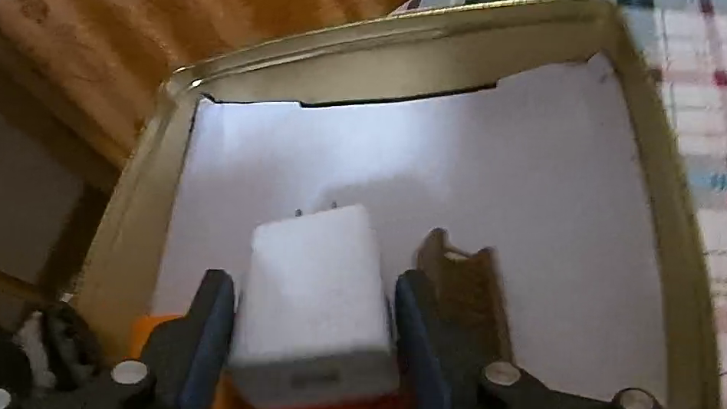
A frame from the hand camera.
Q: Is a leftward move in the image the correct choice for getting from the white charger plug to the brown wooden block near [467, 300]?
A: No
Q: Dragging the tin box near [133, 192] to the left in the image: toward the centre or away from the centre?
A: Away from the centre
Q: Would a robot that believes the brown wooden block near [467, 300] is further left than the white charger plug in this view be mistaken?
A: Yes
